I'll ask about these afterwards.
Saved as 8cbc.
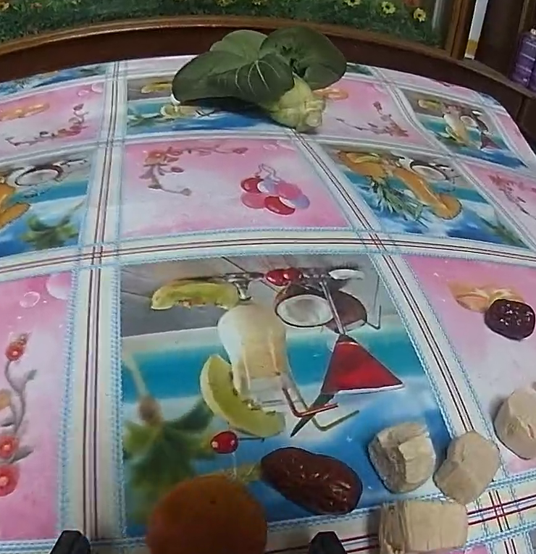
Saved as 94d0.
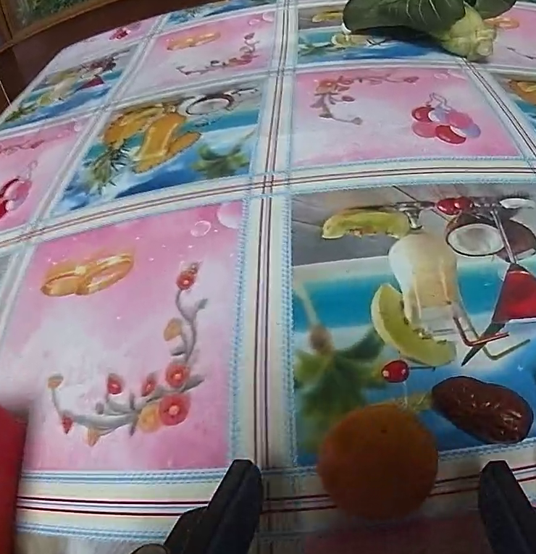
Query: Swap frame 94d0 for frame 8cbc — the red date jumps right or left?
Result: left
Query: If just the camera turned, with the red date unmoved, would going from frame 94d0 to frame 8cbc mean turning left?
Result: no
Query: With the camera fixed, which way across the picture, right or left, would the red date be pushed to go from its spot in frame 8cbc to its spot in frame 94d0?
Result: right
